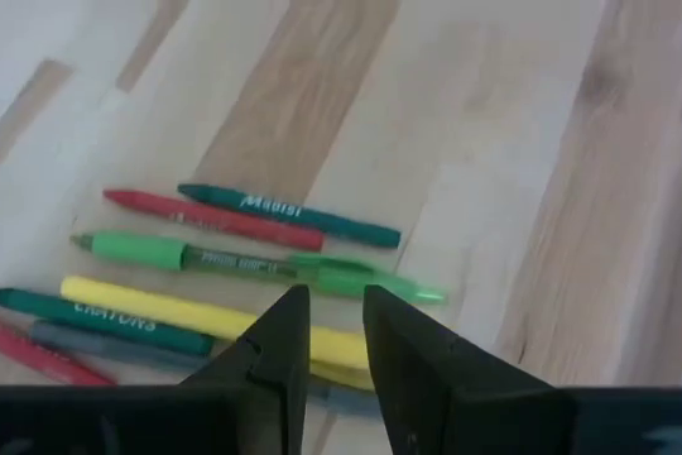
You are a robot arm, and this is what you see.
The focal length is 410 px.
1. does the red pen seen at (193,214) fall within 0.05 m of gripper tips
No
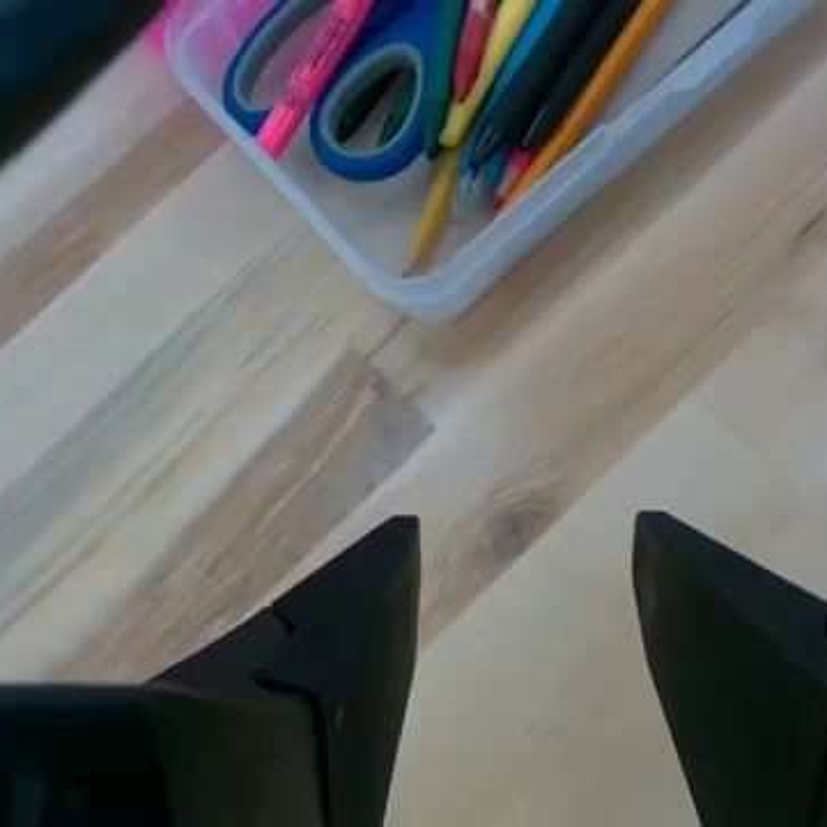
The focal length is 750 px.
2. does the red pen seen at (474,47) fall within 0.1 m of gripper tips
No
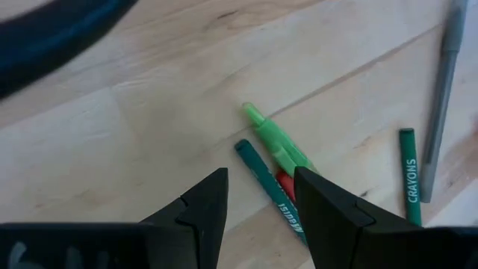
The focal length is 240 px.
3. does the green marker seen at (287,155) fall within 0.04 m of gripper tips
Yes
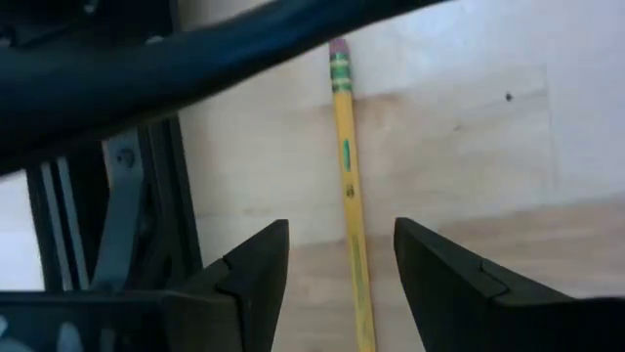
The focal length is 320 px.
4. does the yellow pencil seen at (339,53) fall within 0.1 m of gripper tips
Yes
